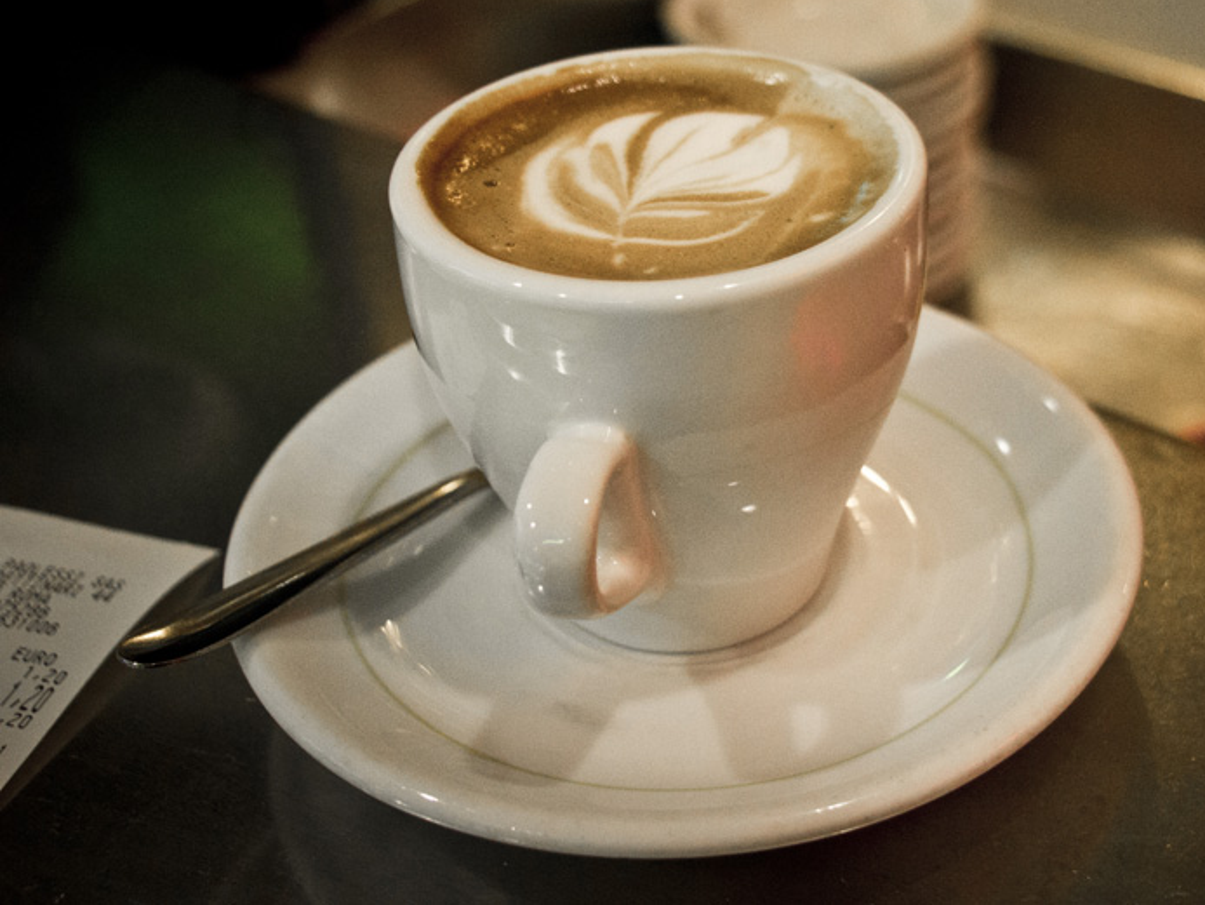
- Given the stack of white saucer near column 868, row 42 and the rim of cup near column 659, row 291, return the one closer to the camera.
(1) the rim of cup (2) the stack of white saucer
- 1
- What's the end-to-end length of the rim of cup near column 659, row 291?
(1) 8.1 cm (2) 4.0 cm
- 1
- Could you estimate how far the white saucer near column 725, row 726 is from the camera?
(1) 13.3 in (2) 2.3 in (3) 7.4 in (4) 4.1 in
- 1
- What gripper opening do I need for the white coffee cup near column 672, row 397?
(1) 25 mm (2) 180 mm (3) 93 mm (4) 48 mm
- 3
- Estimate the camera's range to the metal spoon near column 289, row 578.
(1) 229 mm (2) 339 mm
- 2
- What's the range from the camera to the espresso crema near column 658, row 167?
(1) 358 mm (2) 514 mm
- 1
